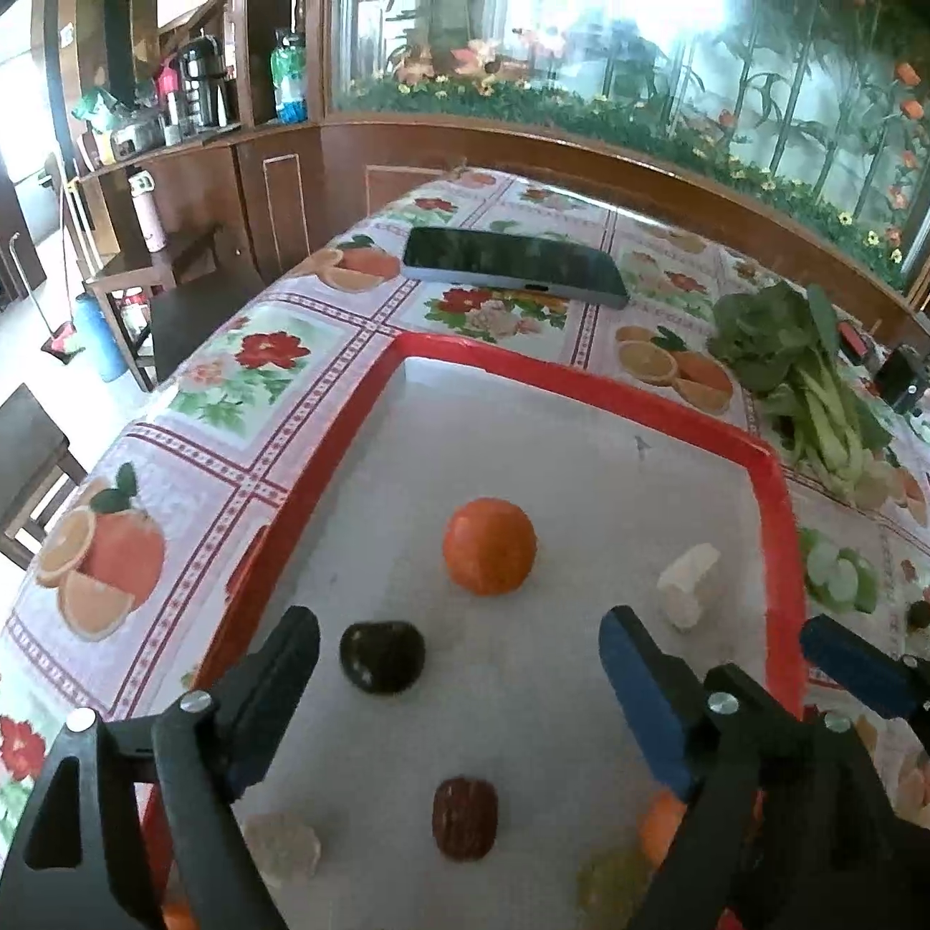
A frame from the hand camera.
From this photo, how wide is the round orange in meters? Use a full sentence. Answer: From the image, the width of the round orange is estimated at 0.033 meters.
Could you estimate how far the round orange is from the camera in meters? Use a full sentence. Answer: In camera coordinates, the round orange has a depth of 0.145 meters.
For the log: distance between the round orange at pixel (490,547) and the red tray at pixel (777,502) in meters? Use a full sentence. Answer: The distance from the round orange to the red tray is 0.144 meters.
